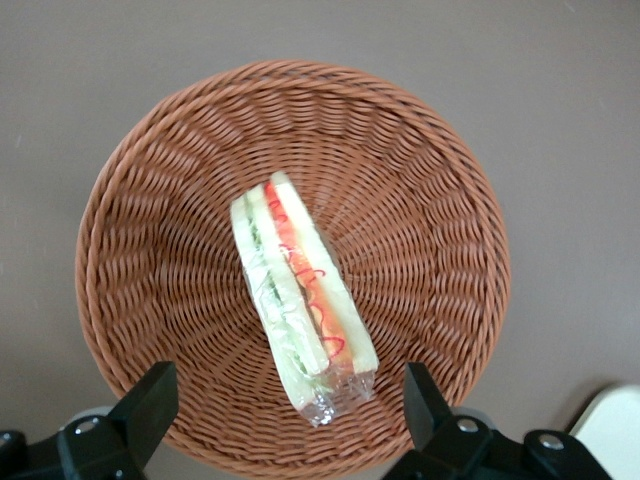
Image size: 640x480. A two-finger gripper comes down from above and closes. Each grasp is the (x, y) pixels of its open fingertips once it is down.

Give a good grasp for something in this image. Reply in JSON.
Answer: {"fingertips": [[246, 345], [372, 282]]}

